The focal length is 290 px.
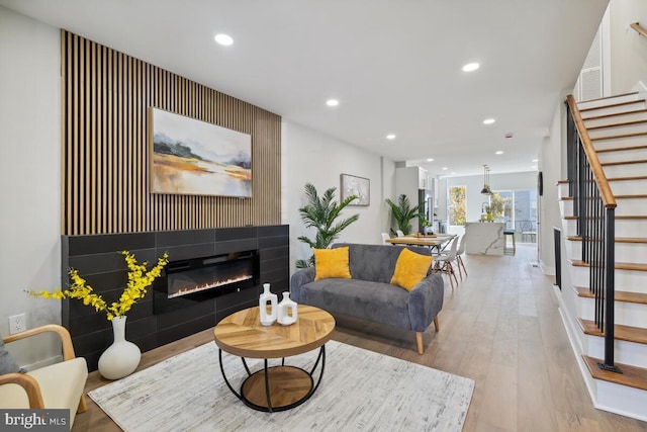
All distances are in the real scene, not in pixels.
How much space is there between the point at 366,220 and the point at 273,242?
329 cm

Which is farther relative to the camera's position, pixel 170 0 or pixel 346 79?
pixel 346 79

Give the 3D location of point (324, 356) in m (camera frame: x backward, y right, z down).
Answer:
(-2.01, 0.00, 0.98)

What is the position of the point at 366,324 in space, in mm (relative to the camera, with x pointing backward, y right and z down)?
(-3297, 491, 1236)

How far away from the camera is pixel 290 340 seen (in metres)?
1.80

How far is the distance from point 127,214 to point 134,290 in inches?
29.2

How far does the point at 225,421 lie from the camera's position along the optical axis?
5.79 feet

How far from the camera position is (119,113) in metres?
2.65

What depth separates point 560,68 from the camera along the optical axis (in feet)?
9.86

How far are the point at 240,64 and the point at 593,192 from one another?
3.30 metres

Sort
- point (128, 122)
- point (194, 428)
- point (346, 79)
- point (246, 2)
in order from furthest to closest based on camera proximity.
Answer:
point (346, 79) → point (128, 122) → point (246, 2) → point (194, 428)

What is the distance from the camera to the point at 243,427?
67.3 inches

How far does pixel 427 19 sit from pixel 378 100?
1.61 m

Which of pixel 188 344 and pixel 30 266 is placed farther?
pixel 188 344

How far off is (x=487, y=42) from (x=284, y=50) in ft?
5.93

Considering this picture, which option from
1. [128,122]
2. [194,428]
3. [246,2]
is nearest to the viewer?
[194,428]

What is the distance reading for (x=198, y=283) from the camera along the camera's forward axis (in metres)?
3.17

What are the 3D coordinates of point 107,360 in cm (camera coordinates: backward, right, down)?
(-221, -165, 111)

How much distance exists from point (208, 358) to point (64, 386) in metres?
1.15

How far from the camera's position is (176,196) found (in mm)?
3090

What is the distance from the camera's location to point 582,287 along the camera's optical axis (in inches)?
94.6

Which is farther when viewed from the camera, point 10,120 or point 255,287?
point 255,287

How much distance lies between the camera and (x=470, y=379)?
2174 mm
